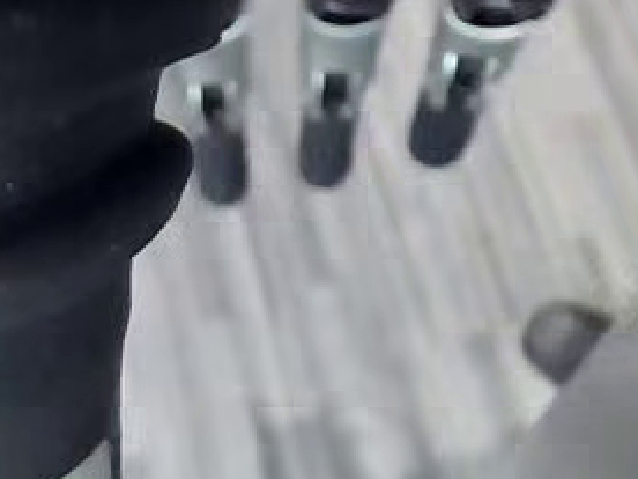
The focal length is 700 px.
Q1. How far is it from the point at 176,364 over to the point at 371,343 in cm?
A1. 18.2 cm

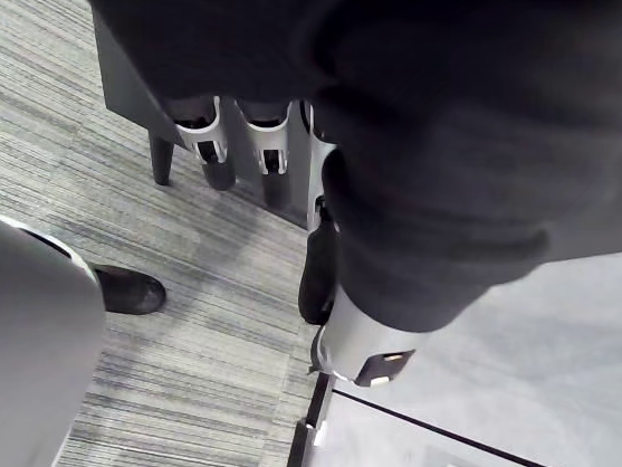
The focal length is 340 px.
Q2. How far is it from the point at 288,442 over to the point at 561,337 in cm?
A2. 53.7 cm

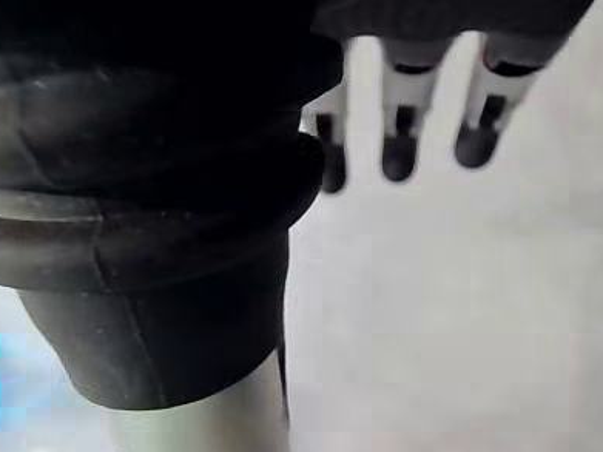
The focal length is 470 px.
Q3. How far is it from the point at 585,377 over to the point at 233,361 in cm?
A3. 33.8 cm

